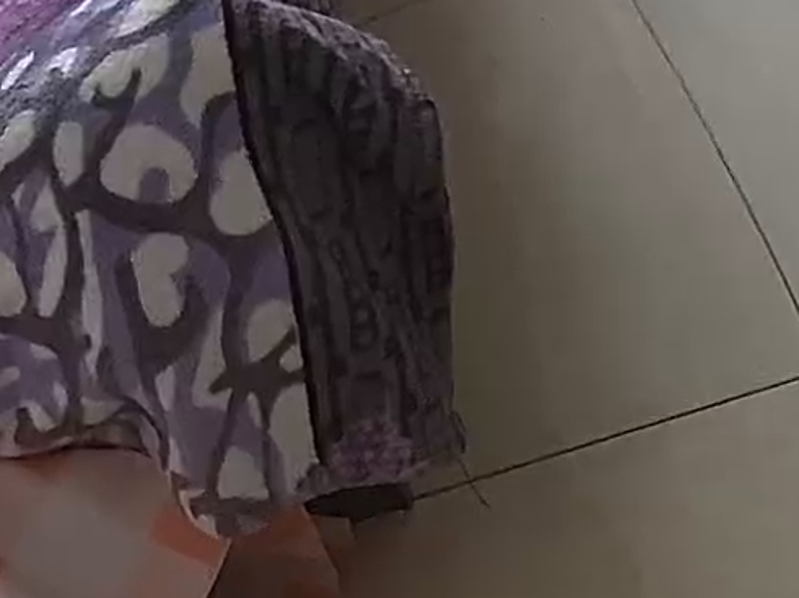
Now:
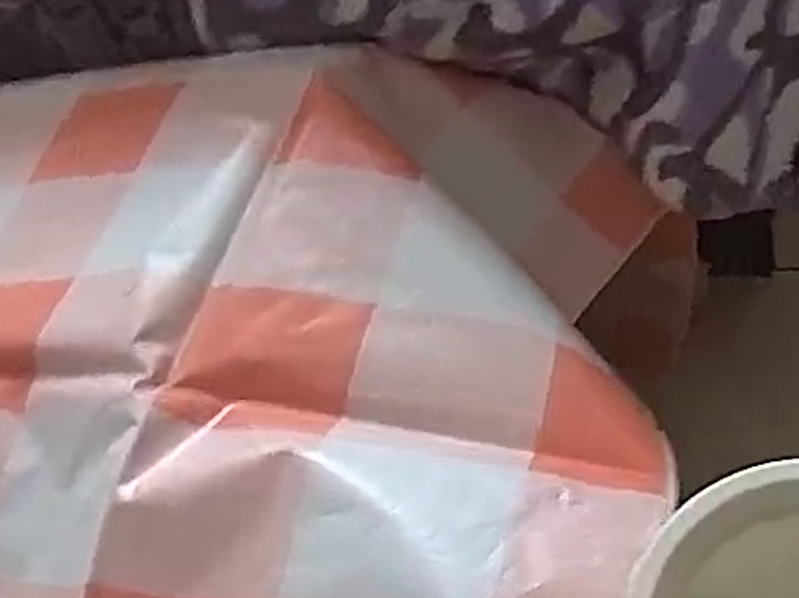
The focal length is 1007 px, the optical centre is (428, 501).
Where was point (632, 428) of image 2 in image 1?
out of view
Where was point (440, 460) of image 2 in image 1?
out of view
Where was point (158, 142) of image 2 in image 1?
out of view
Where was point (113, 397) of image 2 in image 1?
out of view
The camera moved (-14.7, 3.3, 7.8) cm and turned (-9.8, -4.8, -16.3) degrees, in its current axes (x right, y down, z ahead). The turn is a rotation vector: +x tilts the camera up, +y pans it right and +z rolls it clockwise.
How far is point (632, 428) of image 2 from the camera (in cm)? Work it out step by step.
In image 1: out of view, so can't triangulate
Depth ~ 29.3 cm
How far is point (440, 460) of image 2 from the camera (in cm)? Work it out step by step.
In image 1: out of view, so can't triangulate
Depth ~ 27.7 cm
